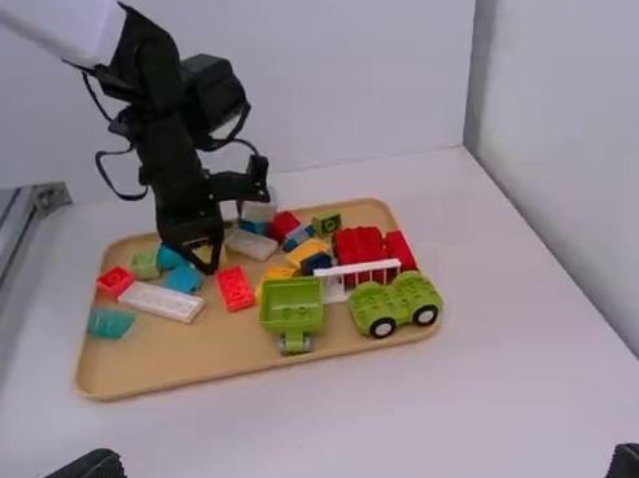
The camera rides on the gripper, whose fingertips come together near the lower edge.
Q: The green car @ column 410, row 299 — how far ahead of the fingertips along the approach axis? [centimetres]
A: approx. 41.2 cm
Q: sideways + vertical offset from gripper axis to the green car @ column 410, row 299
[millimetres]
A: right by 46 mm, down by 173 mm
